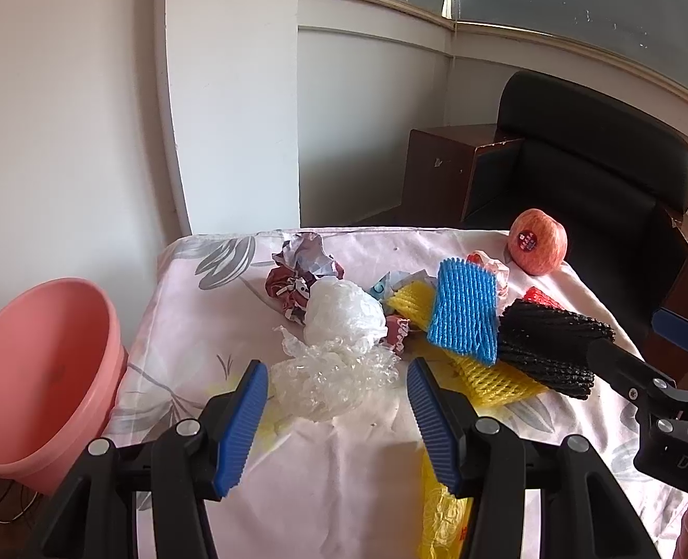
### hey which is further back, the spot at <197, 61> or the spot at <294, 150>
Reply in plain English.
Between the spot at <197, 61> and the spot at <294, 150>, the greater distance from the camera belongs to the spot at <294, 150>.

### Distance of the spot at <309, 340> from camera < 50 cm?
Yes.

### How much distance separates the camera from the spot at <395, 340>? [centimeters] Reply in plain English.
From the lens, the spot at <395, 340> is about 24.2 cm away.

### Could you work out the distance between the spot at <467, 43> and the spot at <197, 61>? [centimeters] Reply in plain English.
The real-world distance between the spot at <467, 43> and the spot at <197, 61> is approximately 120.0 cm.

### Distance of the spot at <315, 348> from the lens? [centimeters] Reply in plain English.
The estimated depth of the spot at <315, 348> from the camera is 17.4 cm.

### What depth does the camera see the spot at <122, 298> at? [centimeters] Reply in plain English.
Along the camera's viewing axis, the spot at <122, 298> is 62.3 cm out.

